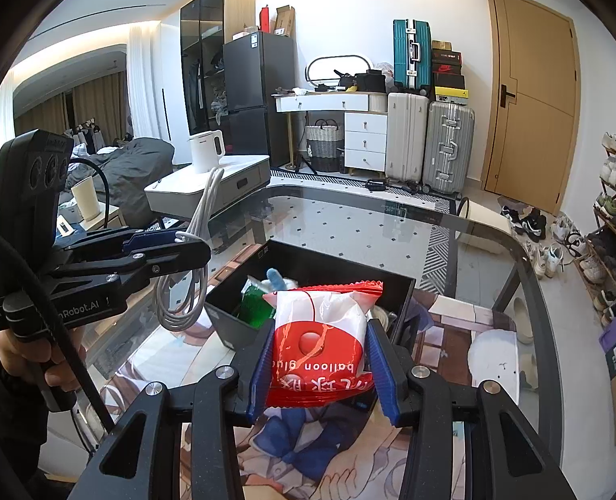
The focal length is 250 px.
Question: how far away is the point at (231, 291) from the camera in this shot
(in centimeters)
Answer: 24.9 cm

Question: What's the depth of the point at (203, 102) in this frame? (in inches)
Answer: 90.2 in

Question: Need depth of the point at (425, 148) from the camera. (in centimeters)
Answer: 157.8 cm

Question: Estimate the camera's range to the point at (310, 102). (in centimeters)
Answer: 178.0 cm

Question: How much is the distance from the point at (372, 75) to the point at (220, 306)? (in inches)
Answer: 76.9 in

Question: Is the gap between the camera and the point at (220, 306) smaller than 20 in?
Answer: yes

